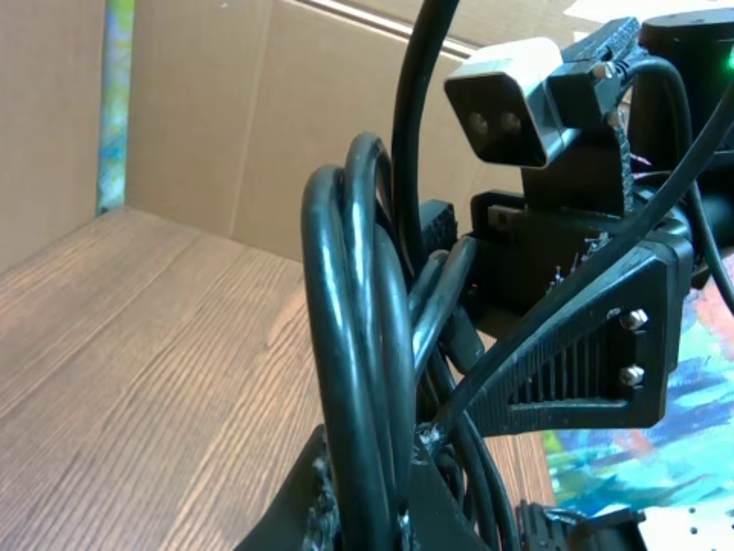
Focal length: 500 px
Find the real distance, not the image one, between pixel <338, 461> and pixel <104, 201>.
[a] 9 inches
[b] 24 inches
[c] 38 inches
[d] 15 inches

[c] 38 inches

Between pixel <338, 461> and pixel <175, 420>, what's closest to the camera?
[a] pixel <338, 461>
[b] pixel <175, 420>

[a] pixel <338, 461>

Depth estimate for pixel <665, 63>, please.
[a] 3 inches
[b] 7 inches
[c] 1 inch
[d] 2 inches

[b] 7 inches

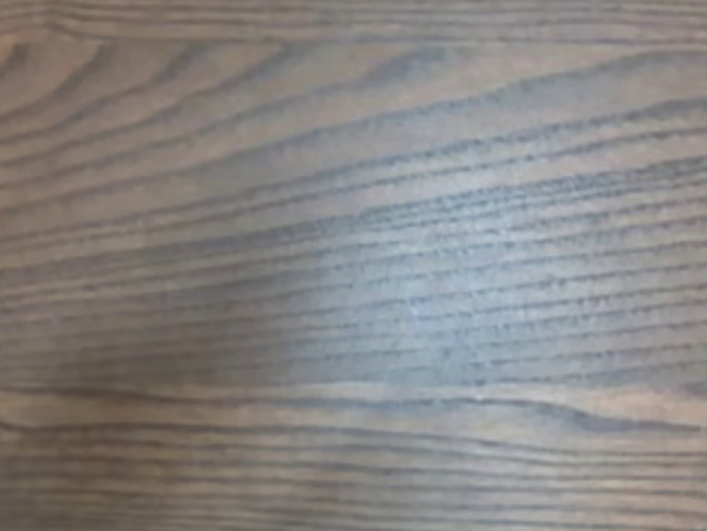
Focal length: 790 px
Find the real distance, not the image one, between pixel <83, 63> and pixel <399, 512>.
[a] 8 inches
[b] 4 inches
[c] 16 inches

[a] 8 inches

Depth estimate for pixel <399, 512>, please.
[a] 11 inches
[b] 20 inches
[c] 6 inches
[d] 39 inches

[a] 11 inches

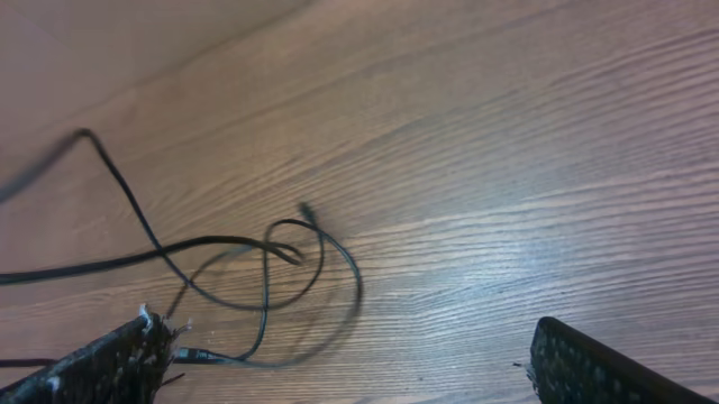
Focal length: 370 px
Find the real distance, not the image one, between pixel <578, 117> and pixel <125, 124>.
[a] 17 inches
[b] 28 inches
[c] 45 inches
[d] 74 inches

[b] 28 inches

Depth estimate for pixel <125, 124>, please.
[a] 76 inches
[b] 26 inches
[c] 15 inches
[d] 44 inches

[b] 26 inches

